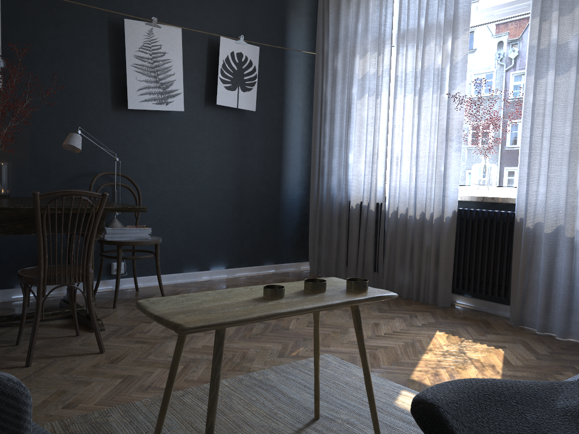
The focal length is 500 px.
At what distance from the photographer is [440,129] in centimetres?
367

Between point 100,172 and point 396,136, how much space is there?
2.31 metres

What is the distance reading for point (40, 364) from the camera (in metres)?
2.34

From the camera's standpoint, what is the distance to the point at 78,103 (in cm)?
367

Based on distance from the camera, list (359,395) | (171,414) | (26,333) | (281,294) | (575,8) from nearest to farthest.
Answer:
(281,294), (171,414), (359,395), (26,333), (575,8)

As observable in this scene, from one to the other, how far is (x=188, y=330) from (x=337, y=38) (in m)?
3.99

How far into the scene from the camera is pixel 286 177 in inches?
194

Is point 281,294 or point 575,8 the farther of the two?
point 575,8

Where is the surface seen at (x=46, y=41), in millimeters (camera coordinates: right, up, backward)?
(-1698, 1281, -3498)

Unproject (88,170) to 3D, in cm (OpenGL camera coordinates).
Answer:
(-150, 40, -375)

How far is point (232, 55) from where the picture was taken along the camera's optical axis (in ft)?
14.1

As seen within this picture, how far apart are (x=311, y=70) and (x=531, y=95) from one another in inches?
92.8

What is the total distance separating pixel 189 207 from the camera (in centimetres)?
430

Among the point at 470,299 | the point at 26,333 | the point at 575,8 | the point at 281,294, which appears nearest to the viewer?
the point at 281,294

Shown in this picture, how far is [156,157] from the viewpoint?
4079 mm

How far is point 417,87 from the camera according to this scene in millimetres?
3829

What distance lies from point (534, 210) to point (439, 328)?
0.96m

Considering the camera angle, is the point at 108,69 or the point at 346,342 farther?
the point at 108,69

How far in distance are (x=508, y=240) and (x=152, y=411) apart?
254 centimetres

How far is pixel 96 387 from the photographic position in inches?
82.7

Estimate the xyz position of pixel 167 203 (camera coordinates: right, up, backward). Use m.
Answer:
(-1.02, 0.18, -4.17)

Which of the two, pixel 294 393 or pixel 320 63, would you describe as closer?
pixel 294 393

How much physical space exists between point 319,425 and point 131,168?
9.14 ft
